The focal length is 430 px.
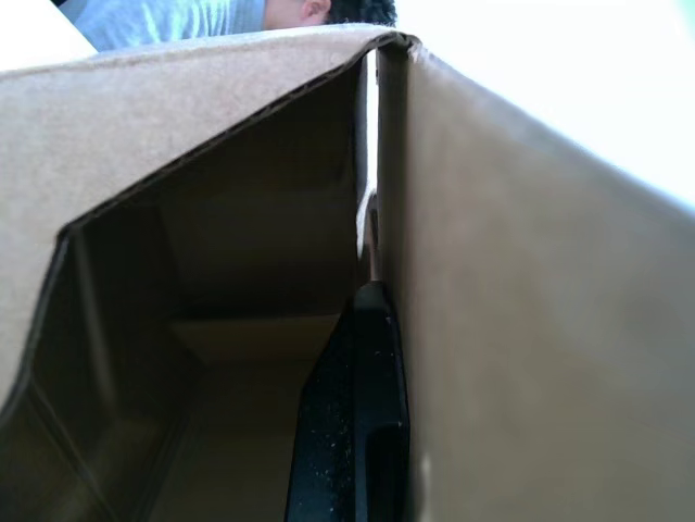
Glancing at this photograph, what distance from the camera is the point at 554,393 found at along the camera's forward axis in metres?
0.063

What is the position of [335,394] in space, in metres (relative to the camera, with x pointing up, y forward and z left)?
(-0.020, 0.064, 0.002)

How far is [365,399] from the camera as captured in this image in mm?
64

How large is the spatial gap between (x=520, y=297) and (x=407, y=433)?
28 millimetres

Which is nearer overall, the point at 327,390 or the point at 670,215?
the point at 670,215

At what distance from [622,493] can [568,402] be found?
1.4 cm

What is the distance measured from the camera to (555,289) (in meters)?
0.063

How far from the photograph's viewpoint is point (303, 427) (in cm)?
6.1

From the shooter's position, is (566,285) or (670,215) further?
(566,285)

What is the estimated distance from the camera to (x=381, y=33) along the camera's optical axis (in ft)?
0.213

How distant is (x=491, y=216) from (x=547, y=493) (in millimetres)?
42

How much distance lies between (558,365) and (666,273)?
0.101 ft

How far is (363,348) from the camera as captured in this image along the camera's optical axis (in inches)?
2.77

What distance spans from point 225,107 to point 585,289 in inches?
2.05

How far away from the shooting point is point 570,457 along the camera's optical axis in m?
0.058

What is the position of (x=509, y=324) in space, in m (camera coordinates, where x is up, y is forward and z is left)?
(-0.011, 0.071, -0.027)

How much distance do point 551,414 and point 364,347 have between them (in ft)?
0.098

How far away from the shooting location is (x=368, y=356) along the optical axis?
0.069 metres

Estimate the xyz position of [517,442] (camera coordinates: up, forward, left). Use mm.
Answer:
(-30, 70, -28)

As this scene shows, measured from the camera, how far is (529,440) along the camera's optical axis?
0.223ft
